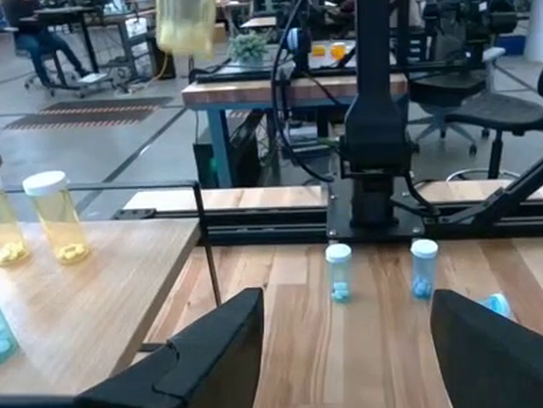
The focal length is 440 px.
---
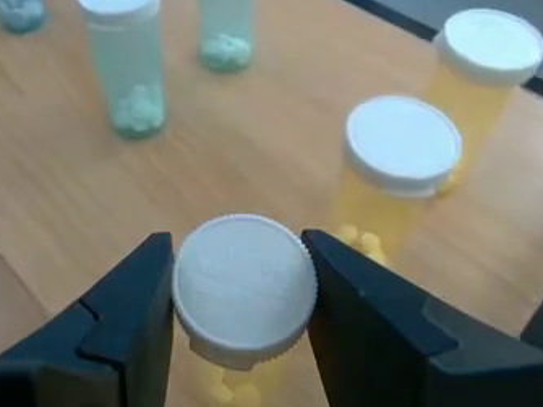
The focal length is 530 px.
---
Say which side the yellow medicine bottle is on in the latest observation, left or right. Right
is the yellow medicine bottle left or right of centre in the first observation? Left
